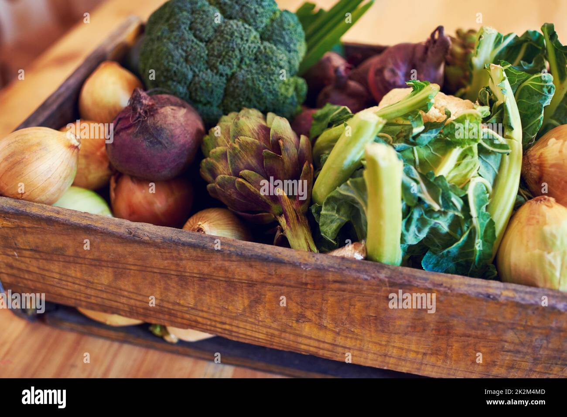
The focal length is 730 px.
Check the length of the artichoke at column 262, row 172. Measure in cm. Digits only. 13.0
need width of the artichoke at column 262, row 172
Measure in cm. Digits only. 8.5
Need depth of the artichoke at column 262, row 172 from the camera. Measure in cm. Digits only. 57.7
